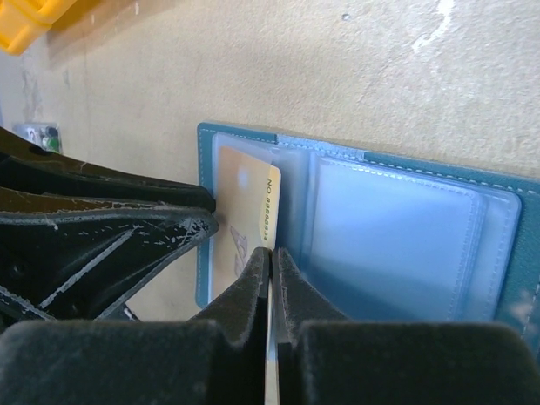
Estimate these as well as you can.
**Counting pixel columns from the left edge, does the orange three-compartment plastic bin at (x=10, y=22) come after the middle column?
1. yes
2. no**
2

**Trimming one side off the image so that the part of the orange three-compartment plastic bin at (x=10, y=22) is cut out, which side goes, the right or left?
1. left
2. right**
1

